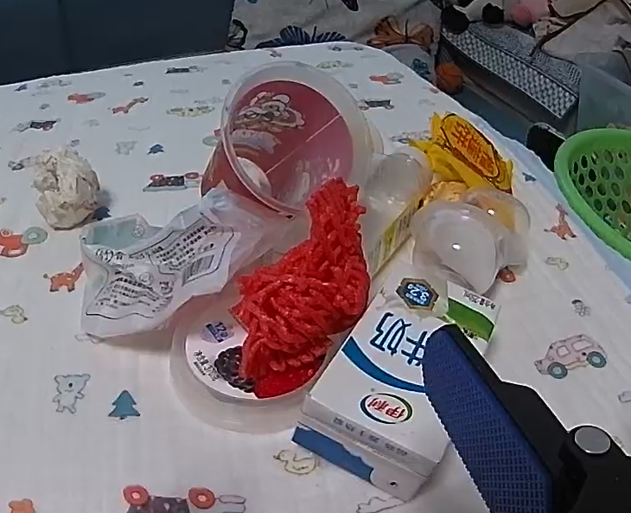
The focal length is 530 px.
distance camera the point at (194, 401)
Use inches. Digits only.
10
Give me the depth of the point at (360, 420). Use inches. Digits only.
8
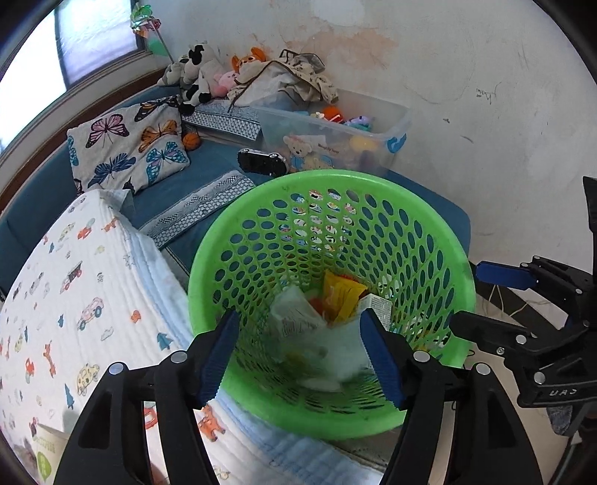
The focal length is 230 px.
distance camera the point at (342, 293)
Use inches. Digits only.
13
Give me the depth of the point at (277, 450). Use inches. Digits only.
4
